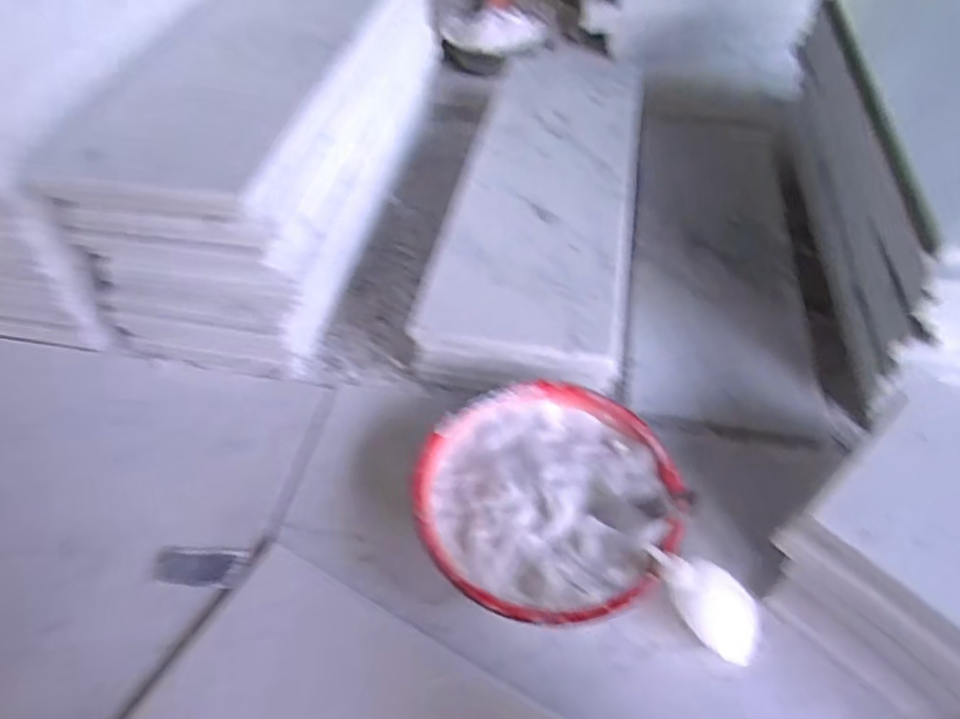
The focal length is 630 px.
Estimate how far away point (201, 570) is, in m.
0.41
